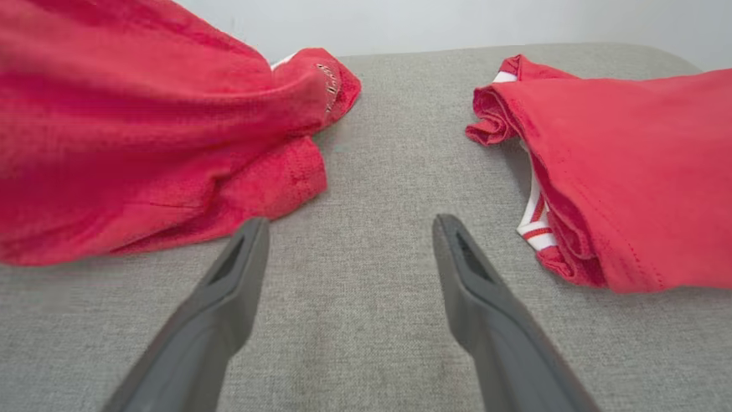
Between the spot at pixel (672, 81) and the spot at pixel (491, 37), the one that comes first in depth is the spot at pixel (672, 81).
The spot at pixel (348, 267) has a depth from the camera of 0.190 m.
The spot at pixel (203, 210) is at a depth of 0.206 m.
